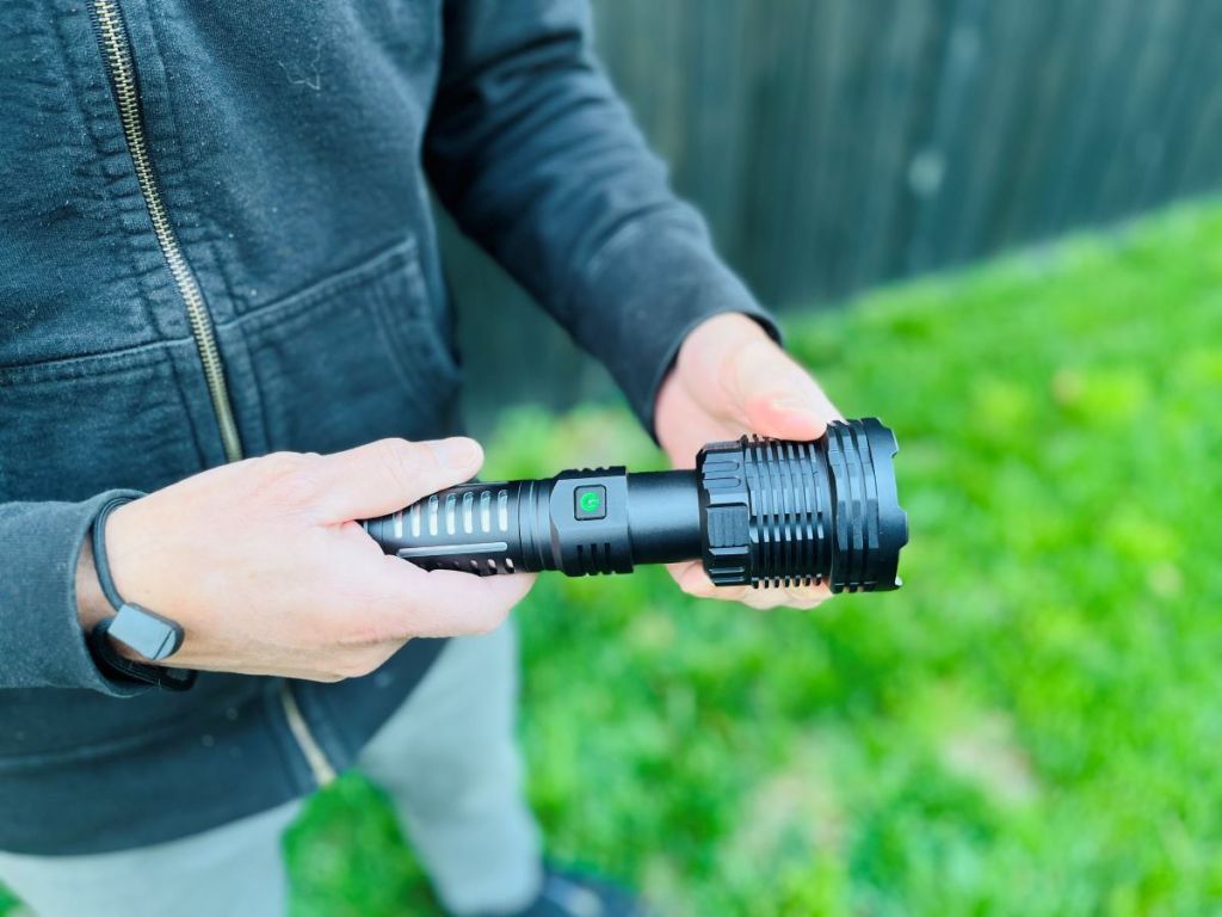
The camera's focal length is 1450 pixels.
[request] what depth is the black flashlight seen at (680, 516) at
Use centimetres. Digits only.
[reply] 50.4
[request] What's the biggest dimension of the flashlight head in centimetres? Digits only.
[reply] 6.7
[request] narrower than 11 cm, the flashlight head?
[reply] yes
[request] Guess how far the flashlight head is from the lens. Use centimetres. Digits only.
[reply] 49.0
